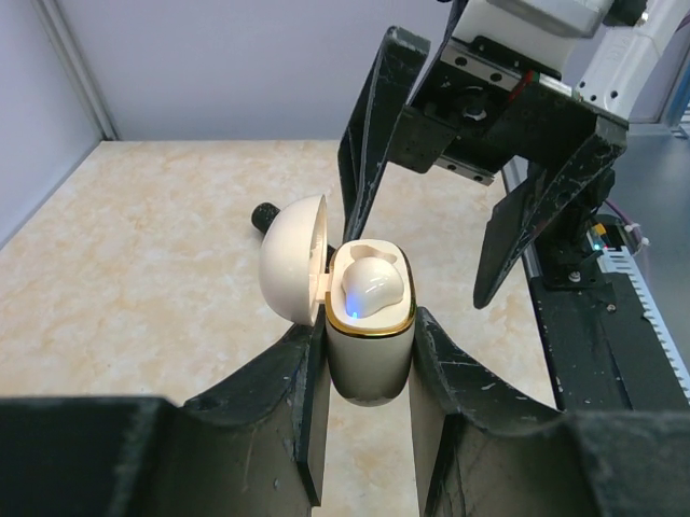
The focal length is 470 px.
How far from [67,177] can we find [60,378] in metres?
0.440

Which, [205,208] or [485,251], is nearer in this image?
[485,251]

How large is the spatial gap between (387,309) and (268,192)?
0.631 metres

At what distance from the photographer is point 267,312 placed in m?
0.543

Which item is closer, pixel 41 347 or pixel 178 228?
pixel 41 347

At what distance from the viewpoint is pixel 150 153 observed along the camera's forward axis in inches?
32.54

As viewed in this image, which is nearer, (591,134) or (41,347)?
(591,134)

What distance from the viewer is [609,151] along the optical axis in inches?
8.99

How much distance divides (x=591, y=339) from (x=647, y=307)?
0.085 metres

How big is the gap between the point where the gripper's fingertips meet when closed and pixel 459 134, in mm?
162

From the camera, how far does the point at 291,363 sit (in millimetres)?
96

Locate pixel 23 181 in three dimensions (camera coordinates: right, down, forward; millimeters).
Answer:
(-496, -119, 738)

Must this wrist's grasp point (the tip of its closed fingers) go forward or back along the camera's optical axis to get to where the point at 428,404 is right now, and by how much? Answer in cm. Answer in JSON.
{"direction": "back", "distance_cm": 6.4}

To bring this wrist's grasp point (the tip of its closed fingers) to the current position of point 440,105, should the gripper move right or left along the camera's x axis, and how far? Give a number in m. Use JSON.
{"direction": "right", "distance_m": 0.046}

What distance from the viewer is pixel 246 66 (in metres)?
0.807

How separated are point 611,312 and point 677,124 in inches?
19.16

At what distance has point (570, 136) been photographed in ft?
0.795

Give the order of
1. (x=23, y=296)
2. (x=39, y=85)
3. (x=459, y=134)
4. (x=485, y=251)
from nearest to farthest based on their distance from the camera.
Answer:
(x=459, y=134), (x=485, y=251), (x=23, y=296), (x=39, y=85)

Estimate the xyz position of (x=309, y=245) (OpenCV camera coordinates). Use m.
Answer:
(-0.008, -0.003, 0.105)

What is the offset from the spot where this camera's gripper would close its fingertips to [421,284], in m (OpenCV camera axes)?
(0.084, 0.012, 0.408)

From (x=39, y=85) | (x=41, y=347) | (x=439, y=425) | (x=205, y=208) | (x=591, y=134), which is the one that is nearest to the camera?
(x=439, y=425)

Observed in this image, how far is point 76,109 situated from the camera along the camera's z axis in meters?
0.850

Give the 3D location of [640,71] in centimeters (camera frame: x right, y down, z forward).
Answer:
(30.1, -19.0, 45.4)

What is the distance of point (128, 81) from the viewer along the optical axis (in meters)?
0.851

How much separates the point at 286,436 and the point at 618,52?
53.6cm

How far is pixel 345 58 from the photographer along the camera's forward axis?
2.560 feet
